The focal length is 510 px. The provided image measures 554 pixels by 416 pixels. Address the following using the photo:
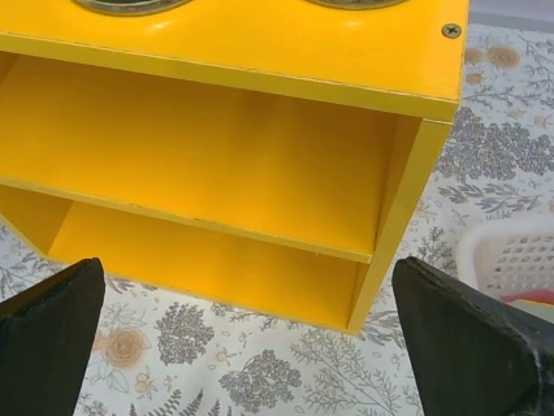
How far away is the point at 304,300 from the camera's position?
19.91 inches

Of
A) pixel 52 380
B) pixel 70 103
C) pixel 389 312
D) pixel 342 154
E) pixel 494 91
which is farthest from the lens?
pixel 494 91

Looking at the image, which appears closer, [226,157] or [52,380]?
[52,380]

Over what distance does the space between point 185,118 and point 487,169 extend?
1.199 ft

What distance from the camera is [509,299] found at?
0.491 metres

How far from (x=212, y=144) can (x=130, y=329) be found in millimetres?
235

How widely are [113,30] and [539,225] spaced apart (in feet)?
1.225

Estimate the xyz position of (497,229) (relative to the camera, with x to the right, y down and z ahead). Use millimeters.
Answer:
(184, 18, 435)

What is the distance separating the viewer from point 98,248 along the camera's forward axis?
21.19 inches

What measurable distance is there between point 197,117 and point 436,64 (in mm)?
225

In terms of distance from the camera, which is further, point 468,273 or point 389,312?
point 389,312

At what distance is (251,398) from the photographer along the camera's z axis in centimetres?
47.4

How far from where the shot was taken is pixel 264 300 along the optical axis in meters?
0.507

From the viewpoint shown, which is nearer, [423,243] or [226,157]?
[226,157]

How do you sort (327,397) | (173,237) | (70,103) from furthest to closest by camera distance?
(173,237), (327,397), (70,103)

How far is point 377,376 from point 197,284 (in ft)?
0.645

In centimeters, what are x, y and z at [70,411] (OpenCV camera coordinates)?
(-5.1, 5.0, 12.3)

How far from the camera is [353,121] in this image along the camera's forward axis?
0.383 metres

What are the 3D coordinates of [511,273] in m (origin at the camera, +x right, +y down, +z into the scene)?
(0.216, 0.061, 0.479)

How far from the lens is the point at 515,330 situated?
91mm

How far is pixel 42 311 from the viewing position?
4.17 inches

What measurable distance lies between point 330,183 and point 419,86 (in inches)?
6.44

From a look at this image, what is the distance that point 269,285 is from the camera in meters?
0.515
